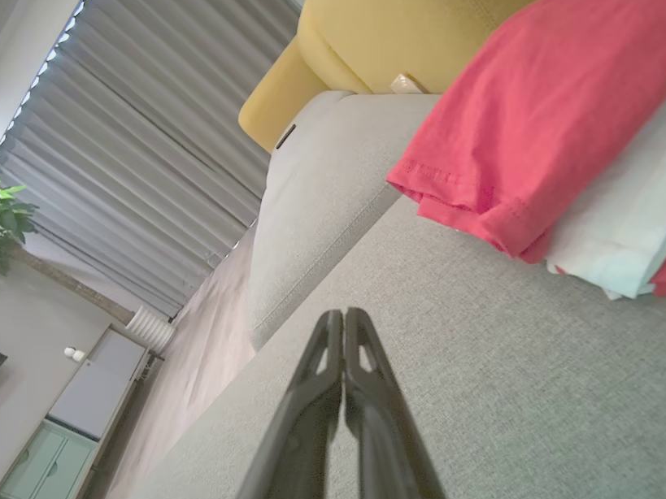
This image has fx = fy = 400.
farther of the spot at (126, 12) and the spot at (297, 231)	spot at (126, 12)
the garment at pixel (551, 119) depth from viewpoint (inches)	6.8
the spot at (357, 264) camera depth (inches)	15.5
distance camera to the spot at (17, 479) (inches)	69.5
